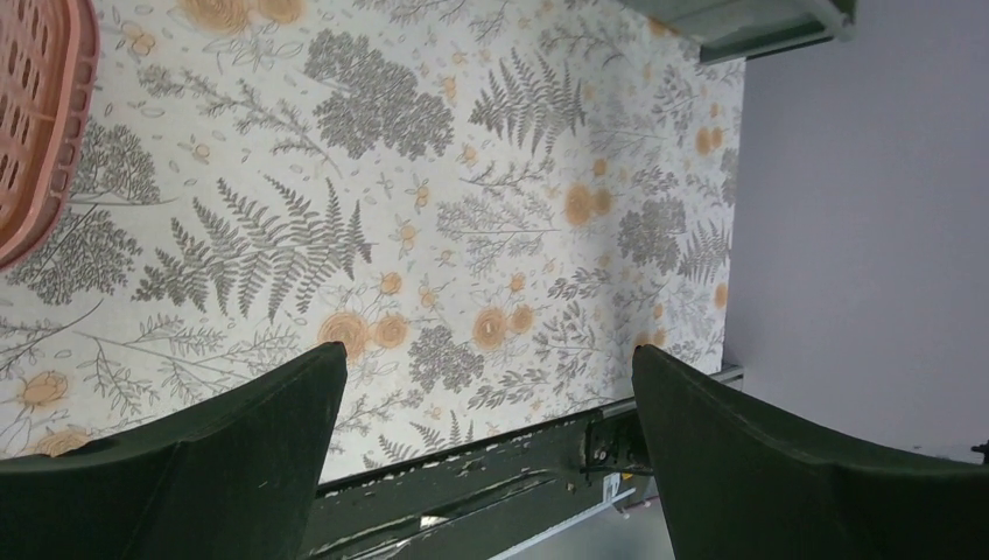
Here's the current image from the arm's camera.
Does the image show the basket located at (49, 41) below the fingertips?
no
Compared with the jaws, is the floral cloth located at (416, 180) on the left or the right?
left
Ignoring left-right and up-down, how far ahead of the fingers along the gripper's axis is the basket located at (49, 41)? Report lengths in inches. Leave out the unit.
6.9
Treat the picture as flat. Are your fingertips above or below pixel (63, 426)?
above
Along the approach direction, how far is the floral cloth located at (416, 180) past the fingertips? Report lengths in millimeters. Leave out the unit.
252
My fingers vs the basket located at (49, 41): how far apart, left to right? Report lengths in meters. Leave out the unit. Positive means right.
-0.226
